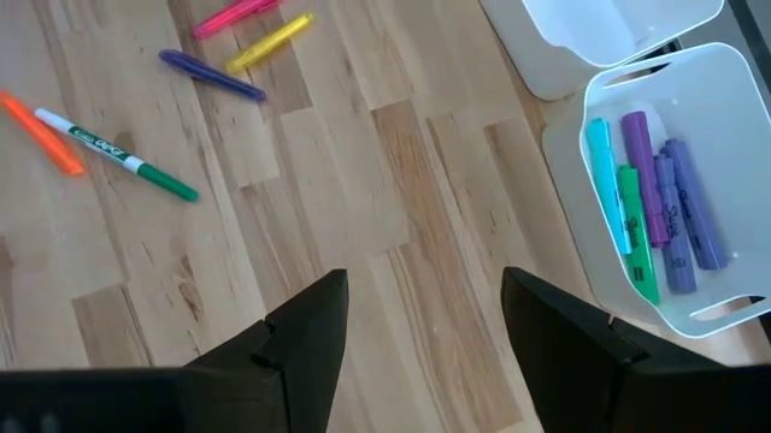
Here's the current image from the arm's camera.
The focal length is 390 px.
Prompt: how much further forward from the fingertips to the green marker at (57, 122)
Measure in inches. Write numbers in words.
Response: Eight inches.

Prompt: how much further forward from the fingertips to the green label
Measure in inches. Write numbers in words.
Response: Eight inches.

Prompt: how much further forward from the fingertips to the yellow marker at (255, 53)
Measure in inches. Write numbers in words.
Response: Ten inches.

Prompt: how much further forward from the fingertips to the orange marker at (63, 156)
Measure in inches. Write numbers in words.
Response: Eight inches.

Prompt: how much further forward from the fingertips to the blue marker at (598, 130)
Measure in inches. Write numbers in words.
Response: Ten inches.

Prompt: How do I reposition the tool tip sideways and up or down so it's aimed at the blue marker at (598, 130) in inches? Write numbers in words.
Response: Right seven inches and up zero inches.

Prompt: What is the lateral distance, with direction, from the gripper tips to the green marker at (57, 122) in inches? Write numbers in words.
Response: Left eleven inches.

